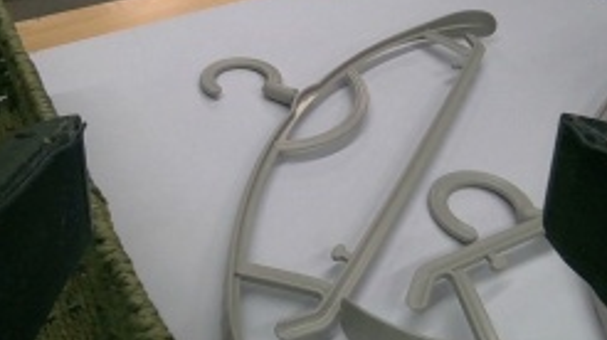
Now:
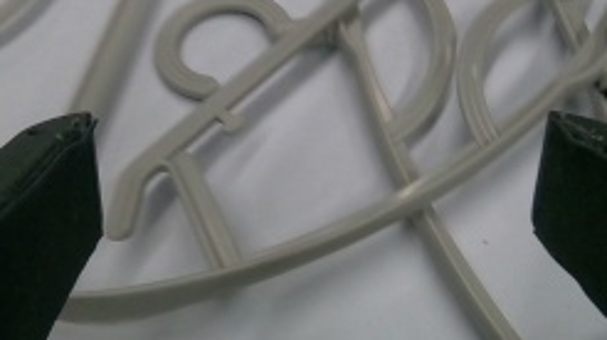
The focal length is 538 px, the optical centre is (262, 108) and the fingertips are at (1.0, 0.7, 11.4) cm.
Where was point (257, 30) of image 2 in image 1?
[506, 209]
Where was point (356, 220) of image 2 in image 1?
out of view
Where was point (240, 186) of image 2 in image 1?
[494, 306]
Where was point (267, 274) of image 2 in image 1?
out of view
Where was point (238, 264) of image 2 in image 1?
out of view
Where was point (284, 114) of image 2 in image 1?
[525, 272]
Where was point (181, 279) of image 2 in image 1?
out of view
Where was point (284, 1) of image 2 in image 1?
[530, 194]
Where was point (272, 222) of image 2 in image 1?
[523, 339]
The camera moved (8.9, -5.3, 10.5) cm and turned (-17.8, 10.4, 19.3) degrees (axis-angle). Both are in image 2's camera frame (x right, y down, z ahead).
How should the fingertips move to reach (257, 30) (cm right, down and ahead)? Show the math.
Match in image 1: (506, 209)
Lens distortion: small
Without the rotation = (506, 209) rotated by (17.8, -10.4, -19.3) degrees = (390, -24)
Parallax in x = 390 - 257 = 133 px
Pixels from centre = 390 - 262 = 128 px
Depth = (focal length * move right - pixels from centre * move ahead) / parallax = (538 * 8.9 - 128 * 10.5) / 133 = (4788.2 - 1344) / 133 = 3444.2 / 133 = 25.9 cm
Right of the camera = (x - centre x) * depth / focal length = (257 - 262) * 25.9 / 538 = -0.2 cm
Down from the camera = (y - centre y) * depth / focal length = (30 - 108) * 25.9 / 538 = -3.8 cm
Offset = (right, down, depth) - fingertips = (-0.2, -3.8, 25.9) - (1.0, 0.7, 11.4) = (-1.2, -4.5, 14.5) cm
Would the fingertips close on that exact spot? no
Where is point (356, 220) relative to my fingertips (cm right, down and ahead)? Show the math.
Match in image 1: out of view, so can't triangulate
Depth by eye: about 19.1 cm
Right of the camera = (x - centre x) * depth / focal length = (356 - 262) * 19.1 / 538 = 3.3 cm
Down from the camera = (y - centre y) * depth / focal length = (220 - 108) * 19.1 / 538 = 4.0 cm
Offset = (right, down, depth) - fingertips = (3.3, 4.0, 19.1) - (1.0, 0.7, 11.4) = (2.3, 3.3, 7.7) cm
Would the fingertips close on that exact spot? no
